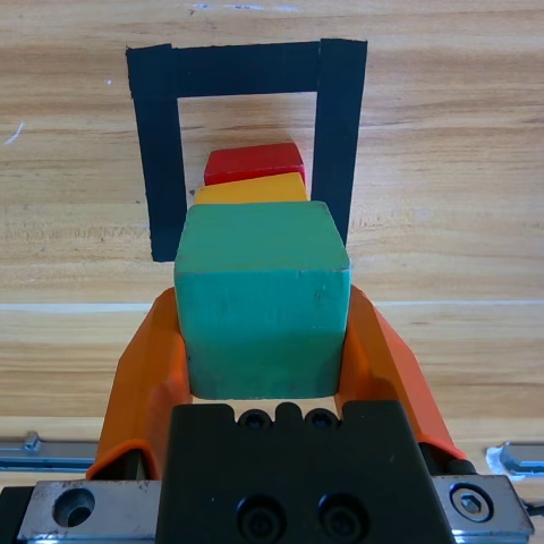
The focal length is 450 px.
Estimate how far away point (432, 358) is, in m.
0.27
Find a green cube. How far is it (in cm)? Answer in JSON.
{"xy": [260, 299], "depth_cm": 10.6}
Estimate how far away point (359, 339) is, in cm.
10.7
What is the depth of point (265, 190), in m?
0.16
